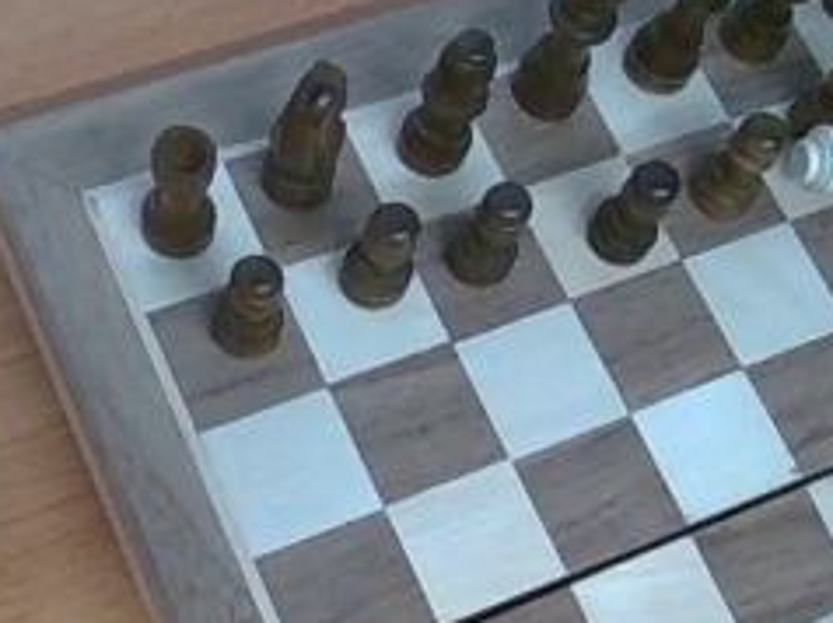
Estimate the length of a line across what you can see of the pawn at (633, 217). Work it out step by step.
Actual size ≈ 2.6 cm
Edges: (597, 254), (676, 175)
Size in the image = √((676 - 597)² + (254 - 175)²) = 112 px
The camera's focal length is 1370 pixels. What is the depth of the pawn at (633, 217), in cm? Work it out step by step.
Distance from the camera = focal length · actual size / size in the image = 1370 · 2.6 / 112 = 31.8 cm
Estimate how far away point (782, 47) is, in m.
0.34
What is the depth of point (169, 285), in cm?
30.3
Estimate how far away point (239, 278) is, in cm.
27.7
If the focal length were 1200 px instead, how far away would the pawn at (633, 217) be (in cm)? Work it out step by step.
Distance from the camera = focal length · actual size / size in the image = 1200 · 2.6 / 112 = 27.9 cm
